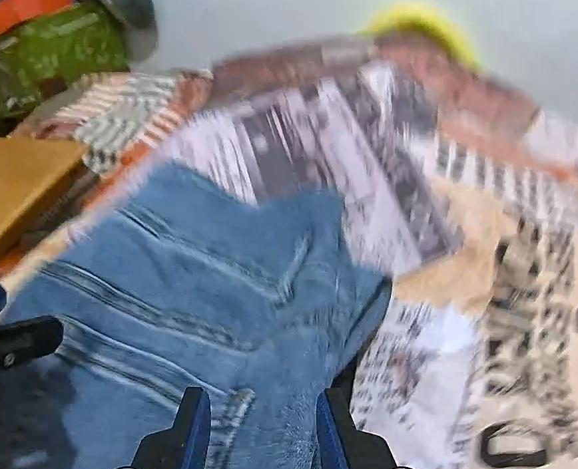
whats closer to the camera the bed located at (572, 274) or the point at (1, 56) the bed located at (572, 274)
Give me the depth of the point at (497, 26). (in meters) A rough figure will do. about 0.98 m
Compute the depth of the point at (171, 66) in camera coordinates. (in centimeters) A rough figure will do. about 142 cm
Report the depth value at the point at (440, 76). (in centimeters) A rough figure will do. about 44 cm
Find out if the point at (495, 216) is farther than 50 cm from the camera no
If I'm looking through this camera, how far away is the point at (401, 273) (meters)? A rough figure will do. about 0.32 m
